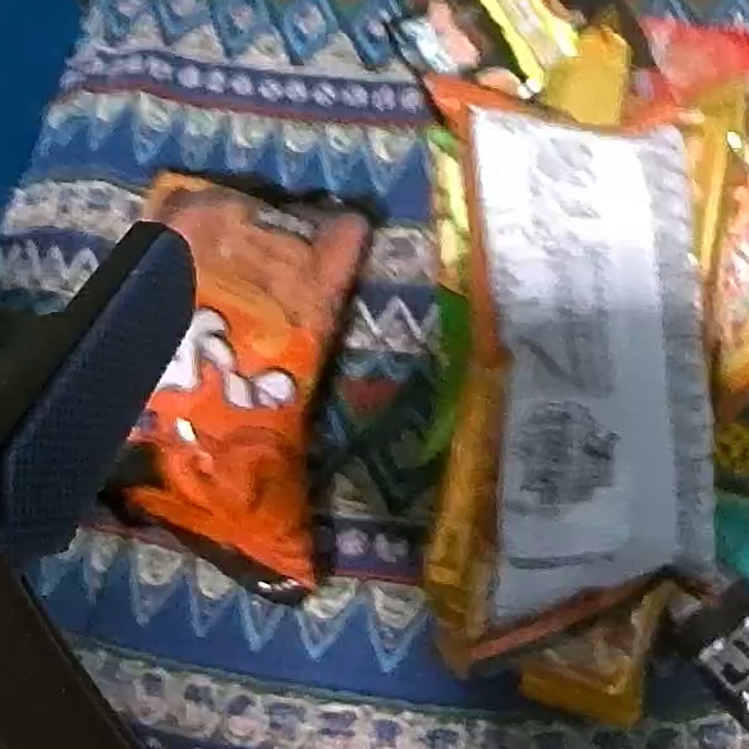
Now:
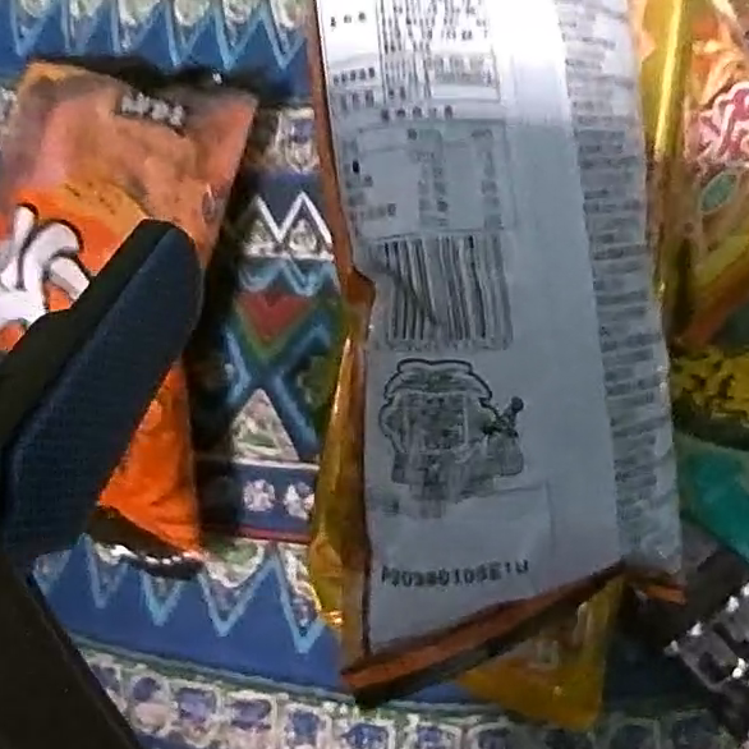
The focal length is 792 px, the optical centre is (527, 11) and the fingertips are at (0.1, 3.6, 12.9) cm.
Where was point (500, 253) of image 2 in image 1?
[605, 333]
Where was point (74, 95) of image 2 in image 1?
[206, 204]
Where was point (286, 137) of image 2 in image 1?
[385, 252]
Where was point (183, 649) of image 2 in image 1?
[275, 671]
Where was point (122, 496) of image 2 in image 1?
[242, 533]
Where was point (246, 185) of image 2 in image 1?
[354, 289]
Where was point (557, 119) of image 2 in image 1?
[642, 244]
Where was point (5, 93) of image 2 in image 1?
[130, 195]
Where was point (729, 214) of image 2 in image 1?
out of view
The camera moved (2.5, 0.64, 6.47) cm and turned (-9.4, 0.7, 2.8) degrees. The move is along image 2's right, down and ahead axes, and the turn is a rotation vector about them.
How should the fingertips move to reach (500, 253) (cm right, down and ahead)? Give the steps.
Match in image 1: (605, 333)
Lens distortion: too large to triangulate
Depth by eye ≈ 13.2 cm
Right of the camera ≈ -0.5 cm
Down from the camera ≈ 4.2 cm
Offset = (right, down, depth) - fingertips = (-0.5, 4.2, 13.2) - (0.1, 3.6, 12.9) = (-0.6, 0.6, 0.3) cm
Is that point where the fingertips would close? yes
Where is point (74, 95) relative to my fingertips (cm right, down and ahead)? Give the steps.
Match in image 1: (206, 204)
Lens distortion: too large to triangulate
Depth by eye ≈ 23.4 cm
Right of the camera ≈ -15.2 cm
Down from the camera ≈ 2.8 cm
Offset = (right, down, depth) - fingertips = (-15.2, 2.8, 23.4) - (0.1, 3.6, 12.9) = (-15.3, -0.8, 10.5) cm
Is that point where the fingertips would close? no
